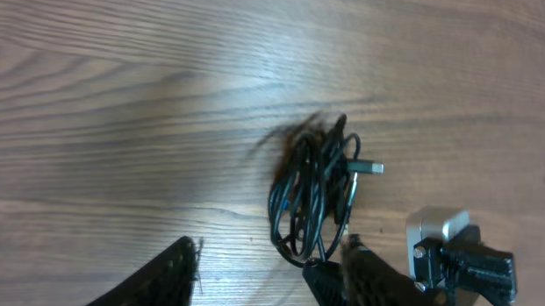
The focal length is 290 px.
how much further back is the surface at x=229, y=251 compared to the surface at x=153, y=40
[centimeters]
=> 5.2 centimeters
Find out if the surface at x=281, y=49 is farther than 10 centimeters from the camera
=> yes
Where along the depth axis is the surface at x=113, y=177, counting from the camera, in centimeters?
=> 25.0 centimeters
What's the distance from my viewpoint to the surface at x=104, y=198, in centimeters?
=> 25.2 centimeters
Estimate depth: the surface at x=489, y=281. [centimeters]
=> 13.8 centimeters
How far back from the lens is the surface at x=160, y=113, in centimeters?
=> 24.7 centimeters
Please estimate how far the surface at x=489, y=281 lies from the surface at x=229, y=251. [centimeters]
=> 21.4 centimeters
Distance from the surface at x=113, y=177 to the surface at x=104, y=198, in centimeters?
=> 2.1 centimeters
